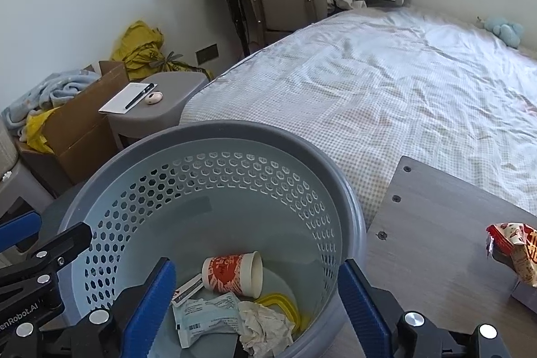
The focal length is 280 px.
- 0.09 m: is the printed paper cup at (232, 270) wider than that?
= No
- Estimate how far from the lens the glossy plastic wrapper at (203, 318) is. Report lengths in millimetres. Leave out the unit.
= 356
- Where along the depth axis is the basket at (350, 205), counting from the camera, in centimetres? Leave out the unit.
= 19.8
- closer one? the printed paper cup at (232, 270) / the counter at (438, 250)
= counter
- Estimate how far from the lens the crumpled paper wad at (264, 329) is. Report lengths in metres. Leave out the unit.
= 0.328
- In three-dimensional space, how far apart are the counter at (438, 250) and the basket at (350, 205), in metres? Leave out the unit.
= 0.086
